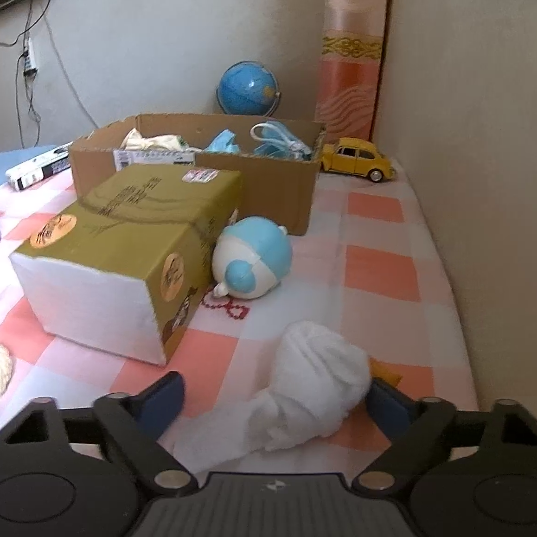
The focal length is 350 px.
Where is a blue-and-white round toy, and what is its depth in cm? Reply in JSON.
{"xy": [252, 254], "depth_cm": 19.1}
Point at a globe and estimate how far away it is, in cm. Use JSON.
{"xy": [247, 86], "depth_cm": 91.9}
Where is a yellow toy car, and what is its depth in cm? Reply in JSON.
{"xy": [350, 156], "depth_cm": 38.4}
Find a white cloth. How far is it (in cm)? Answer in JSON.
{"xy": [319, 378], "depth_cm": 12.6}
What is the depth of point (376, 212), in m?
0.319
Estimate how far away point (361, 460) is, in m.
0.138
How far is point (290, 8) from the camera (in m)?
0.876
